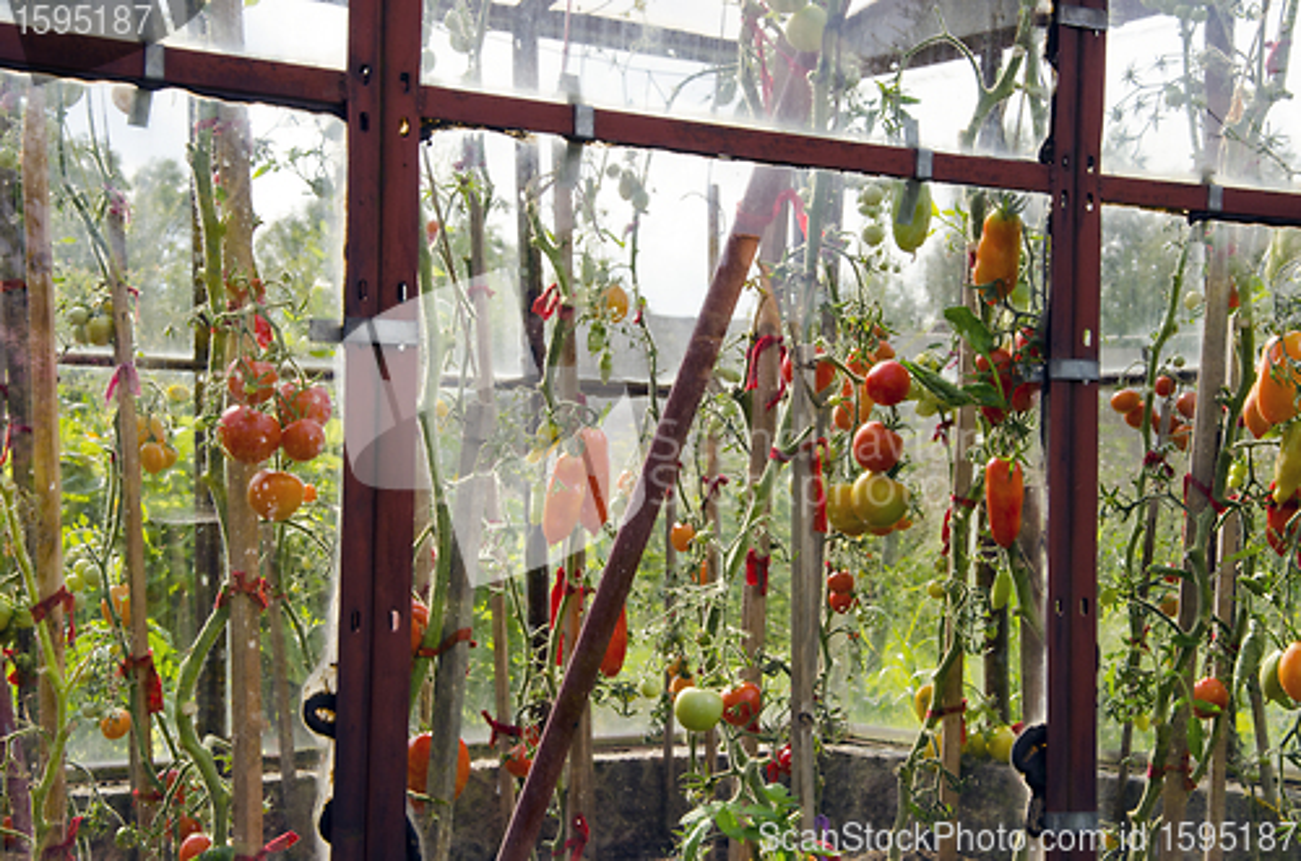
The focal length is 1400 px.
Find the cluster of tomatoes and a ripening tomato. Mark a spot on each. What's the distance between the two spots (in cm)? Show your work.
Cluster of tomatoes: at (274, 433), depth ≈ 142.4 cm
Ripening tomato: at (594, 479), depth ≈ 160.8 cm
Offset in the image plane ≈ 32.3 cm
Depth offset = 160.8 − 142.4 = 18.4 cm
Total distance = √(offset in the image plane² + depth offset²) = √(32.3² + 18.4²) = 37.2 cm
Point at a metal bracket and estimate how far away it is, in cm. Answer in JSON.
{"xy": [365, 331], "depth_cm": 126.4}
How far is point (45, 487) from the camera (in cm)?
156.7
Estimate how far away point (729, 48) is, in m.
1.492
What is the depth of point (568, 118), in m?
1.335
